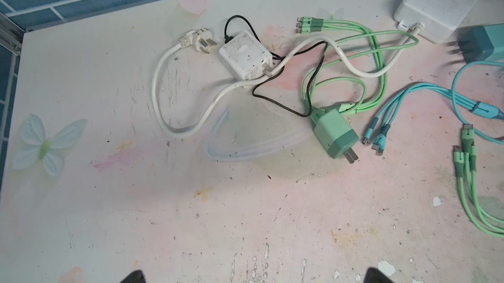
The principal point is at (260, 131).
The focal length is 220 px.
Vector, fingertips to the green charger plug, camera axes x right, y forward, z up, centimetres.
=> [9.5, 16.5, 6.7]
